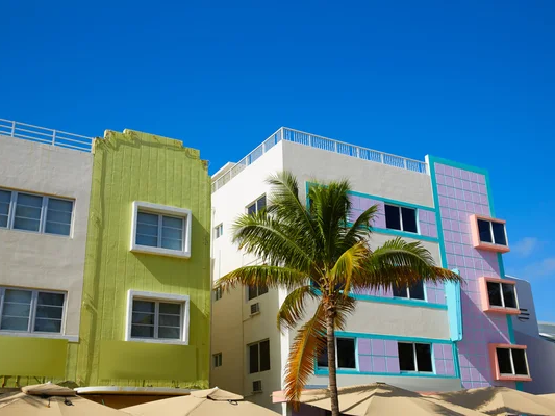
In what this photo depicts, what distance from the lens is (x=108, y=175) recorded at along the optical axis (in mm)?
21463

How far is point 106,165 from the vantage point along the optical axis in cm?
2152

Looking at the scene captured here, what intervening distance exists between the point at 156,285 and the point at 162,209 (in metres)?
2.50

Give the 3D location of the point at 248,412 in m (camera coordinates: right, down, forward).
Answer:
(-0.65, 4.58, 15.03)

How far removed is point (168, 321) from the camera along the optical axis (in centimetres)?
2099

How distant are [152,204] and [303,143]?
26.1 ft

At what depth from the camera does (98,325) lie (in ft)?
64.8

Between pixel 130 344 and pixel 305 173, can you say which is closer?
pixel 130 344

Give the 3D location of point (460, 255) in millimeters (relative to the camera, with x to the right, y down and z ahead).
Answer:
(8014, 2072, 29416)

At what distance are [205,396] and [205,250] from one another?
24.6 ft

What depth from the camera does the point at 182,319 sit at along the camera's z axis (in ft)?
69.2

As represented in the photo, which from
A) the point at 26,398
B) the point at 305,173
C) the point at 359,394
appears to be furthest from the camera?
the point at 305,173

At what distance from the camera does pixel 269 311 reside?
25295 mm

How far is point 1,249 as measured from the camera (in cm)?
1915

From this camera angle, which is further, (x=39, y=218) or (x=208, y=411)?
(x=39, y=218)

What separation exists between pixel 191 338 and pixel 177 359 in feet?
2.93

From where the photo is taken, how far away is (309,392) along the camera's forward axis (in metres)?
20.5

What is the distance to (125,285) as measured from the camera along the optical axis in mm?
20562

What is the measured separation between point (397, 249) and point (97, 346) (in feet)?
30.0

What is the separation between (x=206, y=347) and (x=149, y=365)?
6.90ft

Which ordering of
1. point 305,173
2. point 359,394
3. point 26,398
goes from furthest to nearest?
1. point 305,173
2. point 359,394
3. point 26,398

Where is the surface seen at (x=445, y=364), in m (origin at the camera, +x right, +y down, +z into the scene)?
(6.67, 6.24, 26.77)

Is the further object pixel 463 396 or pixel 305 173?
pixel 305 173
